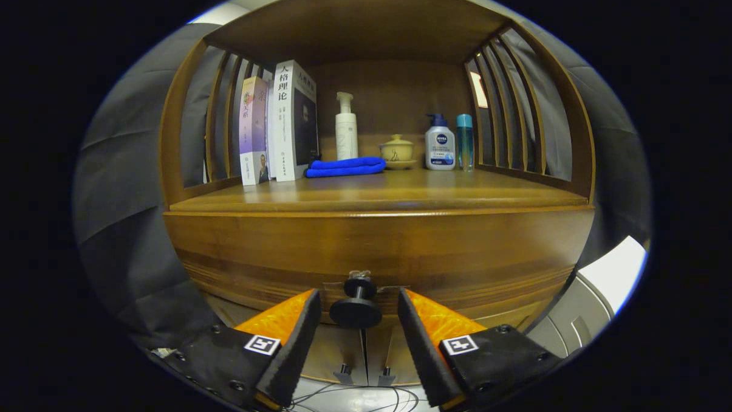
With the spot at (209, 207) set to zero depth, the spot at (462, 168) sits at 0.223 m.
The spot at (325, 197) and the spot at (209, 207) are 0.136 m apart.
In this image, the depth of the spot at (461, 349) is roughly 0.054 m.
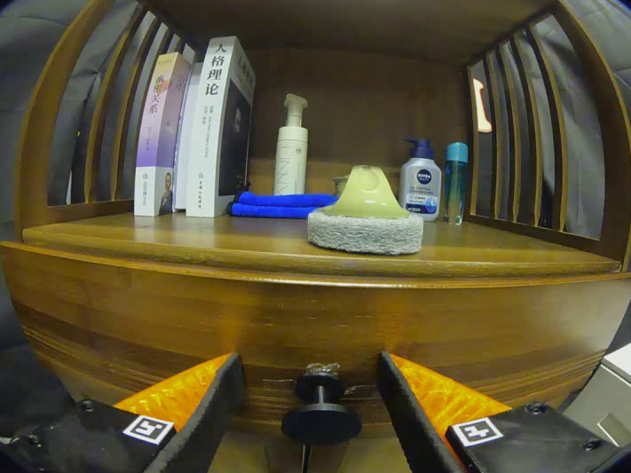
With the spot at (371, 406) set to zero depth, the spot at (512, 123) sits at 0.180 m.
The spot at (512, 123) and the spot at (371, 406) are 0.438 m apart.
In this image, the depth of the spot at (565, 271) is roughly 0.144 m.
